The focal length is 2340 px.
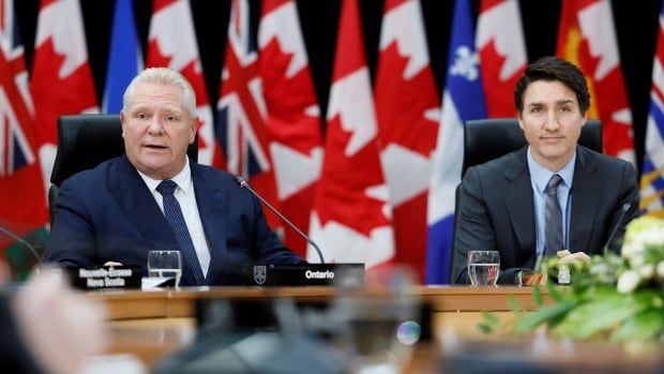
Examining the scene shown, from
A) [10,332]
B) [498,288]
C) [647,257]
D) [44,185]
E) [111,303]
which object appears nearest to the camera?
[10,332]

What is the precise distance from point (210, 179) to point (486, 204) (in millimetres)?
1012

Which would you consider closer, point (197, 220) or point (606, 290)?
point (606, 290)

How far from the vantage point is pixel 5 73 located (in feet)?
36.1

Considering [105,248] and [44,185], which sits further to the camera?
[44,185]

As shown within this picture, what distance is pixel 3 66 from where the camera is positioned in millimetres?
10977

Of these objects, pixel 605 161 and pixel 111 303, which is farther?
pixel 605 161

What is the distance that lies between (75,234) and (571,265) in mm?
3369

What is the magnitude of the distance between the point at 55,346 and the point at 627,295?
1.71 m

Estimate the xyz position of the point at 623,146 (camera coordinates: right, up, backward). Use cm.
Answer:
(143, 20, -1145)

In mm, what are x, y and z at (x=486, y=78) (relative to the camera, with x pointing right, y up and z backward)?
(765, 535, -11578)

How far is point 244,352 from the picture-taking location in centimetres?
233

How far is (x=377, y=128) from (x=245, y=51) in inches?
32.3

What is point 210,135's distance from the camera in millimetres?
11172

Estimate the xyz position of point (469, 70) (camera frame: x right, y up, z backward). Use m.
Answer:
(0.67, 0.57, -11.46)

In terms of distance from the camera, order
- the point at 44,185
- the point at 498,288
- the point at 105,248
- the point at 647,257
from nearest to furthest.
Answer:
the point at 647,257 → the point at 498,288 → the point at 105,248 → the point at 44,185

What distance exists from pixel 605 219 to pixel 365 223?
2.94 meters

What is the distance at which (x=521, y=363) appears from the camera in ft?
6.85

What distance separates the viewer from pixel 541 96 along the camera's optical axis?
8.68 m

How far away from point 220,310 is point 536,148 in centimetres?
612

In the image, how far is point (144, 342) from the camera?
322cm

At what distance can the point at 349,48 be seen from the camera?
11586 millimetres

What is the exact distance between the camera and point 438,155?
36.9 ft
